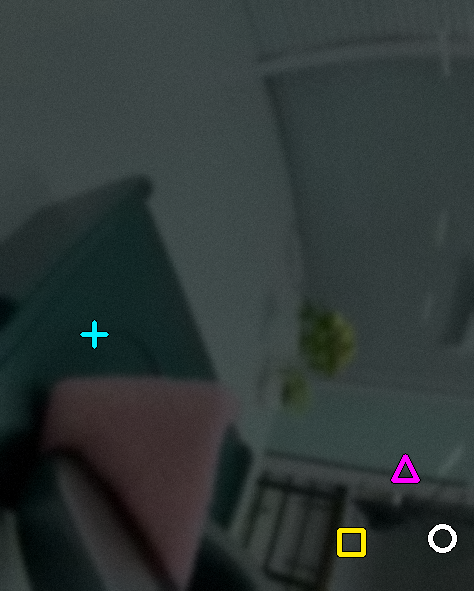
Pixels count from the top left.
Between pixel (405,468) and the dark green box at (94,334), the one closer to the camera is the dark green box at (94,334).
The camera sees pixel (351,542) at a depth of 3.25 metres.
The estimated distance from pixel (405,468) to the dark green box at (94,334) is 2.11 metres.
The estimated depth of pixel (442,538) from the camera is 2.94 metres.
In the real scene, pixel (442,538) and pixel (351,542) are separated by 1.08 metres, point to point.
